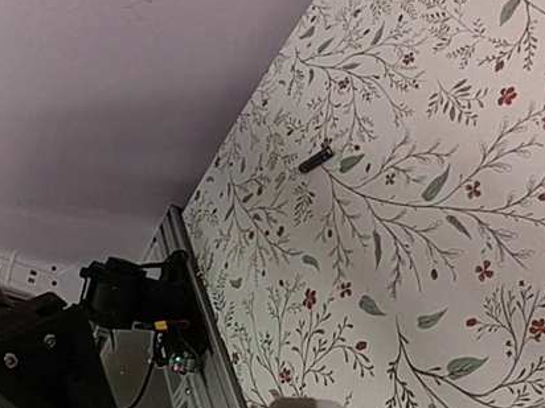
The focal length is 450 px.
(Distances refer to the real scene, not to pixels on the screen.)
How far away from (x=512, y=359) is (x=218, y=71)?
584mm

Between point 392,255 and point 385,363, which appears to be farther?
point 392,255

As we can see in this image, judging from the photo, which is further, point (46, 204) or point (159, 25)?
point (46, 204)

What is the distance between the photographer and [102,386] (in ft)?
0.534

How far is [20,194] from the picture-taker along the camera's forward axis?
674 millimetres

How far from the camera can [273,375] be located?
1.369 ft

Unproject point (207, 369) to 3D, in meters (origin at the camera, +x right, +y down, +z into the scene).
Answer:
(-0.079, 0.198, 0.516)

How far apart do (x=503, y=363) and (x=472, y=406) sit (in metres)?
0.034

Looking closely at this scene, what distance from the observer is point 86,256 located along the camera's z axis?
30.89 inches

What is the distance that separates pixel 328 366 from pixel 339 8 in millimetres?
437

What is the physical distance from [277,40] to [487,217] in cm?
49.4

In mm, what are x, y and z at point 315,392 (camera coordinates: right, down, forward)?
(38, 163, 365)

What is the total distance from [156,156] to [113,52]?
0.621 ft

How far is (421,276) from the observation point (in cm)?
32.3

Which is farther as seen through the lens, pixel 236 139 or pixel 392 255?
pixel 236 139

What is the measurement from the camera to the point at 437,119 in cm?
36.0

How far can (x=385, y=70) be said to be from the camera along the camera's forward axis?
17.13 inches

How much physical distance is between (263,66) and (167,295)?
38.2cm

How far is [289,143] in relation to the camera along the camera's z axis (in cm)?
53.7

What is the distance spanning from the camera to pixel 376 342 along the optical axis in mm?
335

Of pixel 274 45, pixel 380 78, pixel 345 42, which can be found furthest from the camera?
pixel 274 45

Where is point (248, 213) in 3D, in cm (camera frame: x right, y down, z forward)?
(-3.0, 1.1, 55.9)

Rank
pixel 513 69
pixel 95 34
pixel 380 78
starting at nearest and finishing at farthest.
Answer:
pixel 513 69 → pixel 380 78 → pixel 95 34
